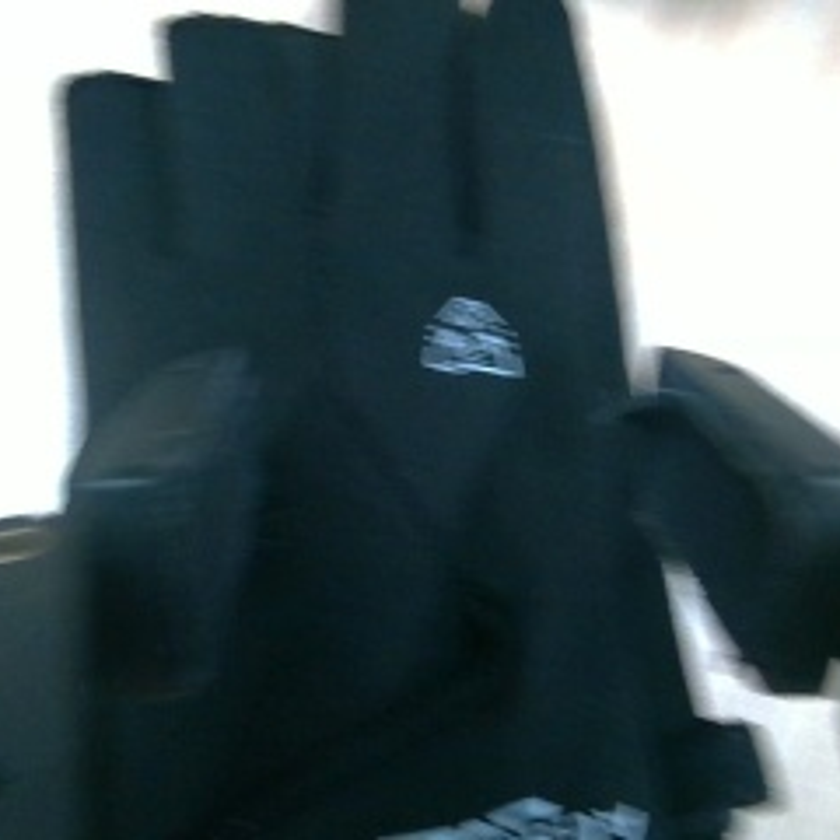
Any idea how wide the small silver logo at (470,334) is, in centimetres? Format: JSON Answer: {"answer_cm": 1.8}
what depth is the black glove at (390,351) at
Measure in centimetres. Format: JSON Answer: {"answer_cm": 14.0}
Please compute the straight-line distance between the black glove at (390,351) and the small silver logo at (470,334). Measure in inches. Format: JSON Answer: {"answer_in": 0.6}
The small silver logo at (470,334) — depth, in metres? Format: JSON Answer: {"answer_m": 0.144}
